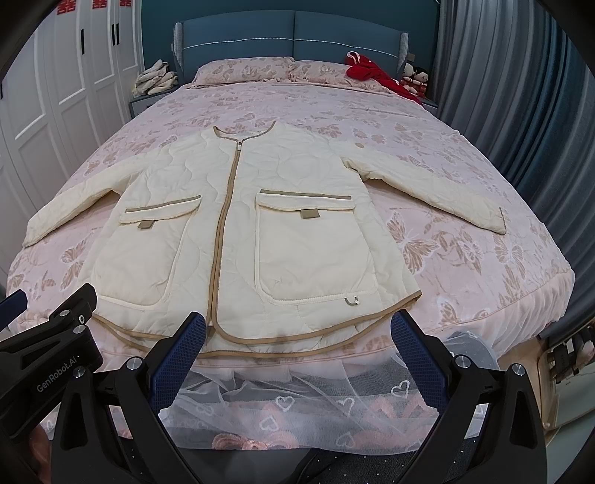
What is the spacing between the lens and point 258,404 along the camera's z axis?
0.706ft

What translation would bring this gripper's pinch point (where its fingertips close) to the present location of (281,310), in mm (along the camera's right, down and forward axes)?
(-20, 30, 122)

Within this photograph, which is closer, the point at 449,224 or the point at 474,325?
the point at 474,325

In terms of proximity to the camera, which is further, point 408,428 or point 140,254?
point 140,254

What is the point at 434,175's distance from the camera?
520mm

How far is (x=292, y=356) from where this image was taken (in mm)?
243

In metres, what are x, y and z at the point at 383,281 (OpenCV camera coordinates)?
(0.110, 0.040, 0.285)

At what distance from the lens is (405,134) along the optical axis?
74.0cm

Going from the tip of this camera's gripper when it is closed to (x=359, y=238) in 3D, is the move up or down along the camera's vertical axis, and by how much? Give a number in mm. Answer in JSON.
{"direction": "up", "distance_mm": 54}

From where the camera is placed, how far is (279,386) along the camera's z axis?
23.0cm

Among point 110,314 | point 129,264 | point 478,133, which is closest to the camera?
point 110,314

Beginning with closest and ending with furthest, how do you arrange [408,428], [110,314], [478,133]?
[408,428], [110,314], [478,133]

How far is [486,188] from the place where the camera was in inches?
22.10

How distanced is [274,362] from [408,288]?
19.0 cm

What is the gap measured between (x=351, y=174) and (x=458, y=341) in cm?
36.1

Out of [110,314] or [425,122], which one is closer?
[110,314]

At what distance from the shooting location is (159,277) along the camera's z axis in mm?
259

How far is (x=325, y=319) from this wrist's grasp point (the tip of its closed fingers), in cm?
13.3

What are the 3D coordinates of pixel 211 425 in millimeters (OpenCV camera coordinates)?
(-97, 195, 190)

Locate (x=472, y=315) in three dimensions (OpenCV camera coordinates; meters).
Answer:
(0.277, 0.104, 0.282)

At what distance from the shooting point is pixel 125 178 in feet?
1.258

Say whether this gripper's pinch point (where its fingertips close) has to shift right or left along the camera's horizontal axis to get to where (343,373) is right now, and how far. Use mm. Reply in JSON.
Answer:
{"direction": "right", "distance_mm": 51}

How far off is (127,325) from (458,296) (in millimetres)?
476

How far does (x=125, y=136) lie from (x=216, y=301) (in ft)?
2.870

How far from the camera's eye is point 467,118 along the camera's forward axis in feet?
4.094

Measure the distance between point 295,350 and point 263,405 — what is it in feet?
0.246

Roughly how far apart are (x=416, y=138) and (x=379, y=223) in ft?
2.079
